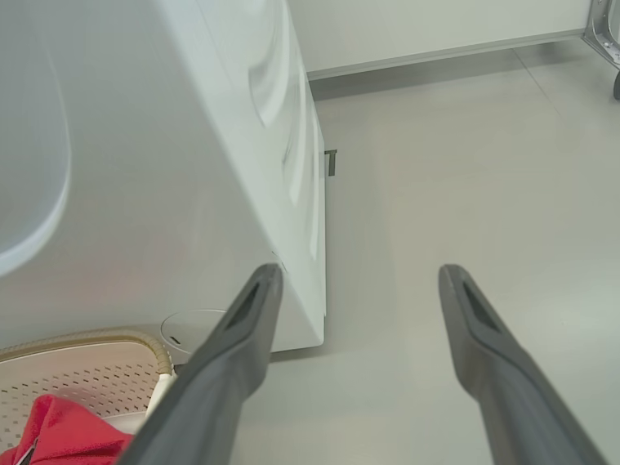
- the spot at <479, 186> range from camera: 583 millimeters
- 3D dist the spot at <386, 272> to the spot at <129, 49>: 375 millimeters
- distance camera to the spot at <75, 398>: 404 millimeters
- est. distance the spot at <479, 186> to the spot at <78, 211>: 506 millimeters
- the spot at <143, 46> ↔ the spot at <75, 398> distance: 354 millimeters
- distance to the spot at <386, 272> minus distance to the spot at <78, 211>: 223 millimeters
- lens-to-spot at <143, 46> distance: 216 millimeters
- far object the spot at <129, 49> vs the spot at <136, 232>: the spot at <136, 232>
